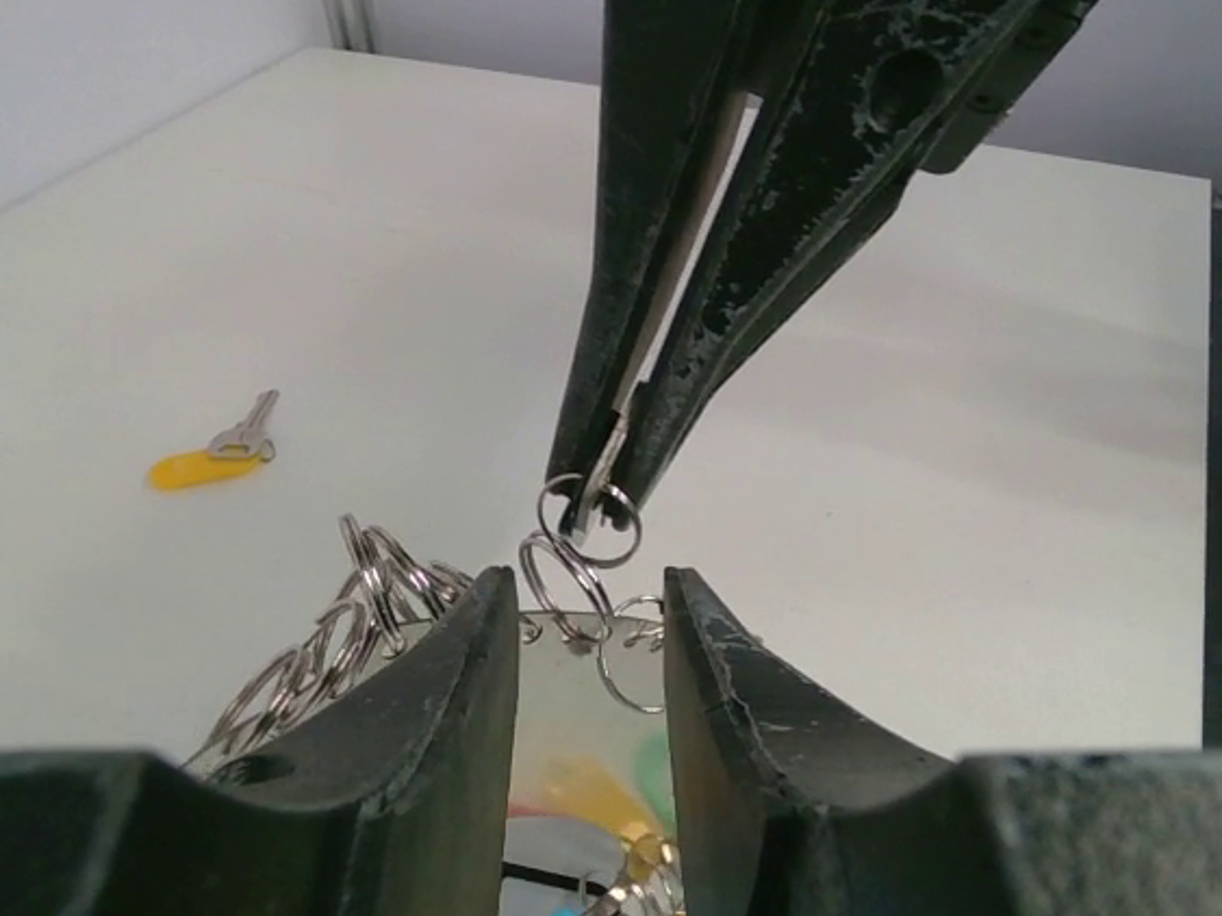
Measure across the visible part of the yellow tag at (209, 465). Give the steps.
Real span ≈ 4.7 cm
Edges: (148, 477), (256, 456)
Span in pixels = √((256 − 148)² + (477 − 456)²) = 110 px
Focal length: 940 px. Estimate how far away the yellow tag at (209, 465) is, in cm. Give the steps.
Distance from the camera = focal length × real span / span in pixels = 940 × 4.7 / 110 = 40.2 cm
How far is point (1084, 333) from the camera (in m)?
0.463
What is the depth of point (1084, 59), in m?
0.619
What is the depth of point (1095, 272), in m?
0.502
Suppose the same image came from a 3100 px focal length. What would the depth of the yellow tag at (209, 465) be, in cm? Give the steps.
Distance from the camera = focal length × real span / span in pixels = 3100 × 4.7 / 110 = 132.5 cm
